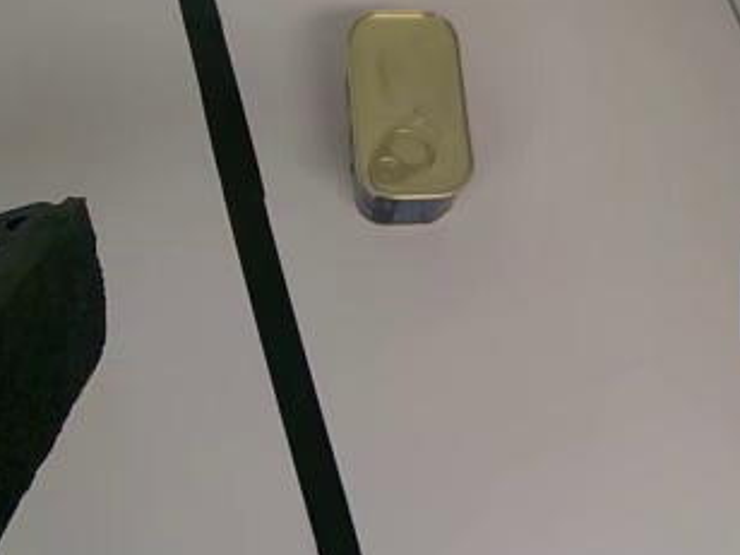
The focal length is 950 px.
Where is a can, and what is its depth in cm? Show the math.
Pixel: (412, 157)
Edge pixels: (406, 9), (414, 221)
Span in the image = √((414 - 406)² + (221 - 9)²) = 212 px
Physical span ≈ 10.7 cm
Depth = focal length × physical span / span in the image = 950 × 10.7 / 212 = 47.9 cm
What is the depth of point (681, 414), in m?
0.474
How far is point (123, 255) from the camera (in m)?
0.447
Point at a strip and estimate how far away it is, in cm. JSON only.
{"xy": [311, 450], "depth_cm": 43.0}
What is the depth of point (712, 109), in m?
0.553
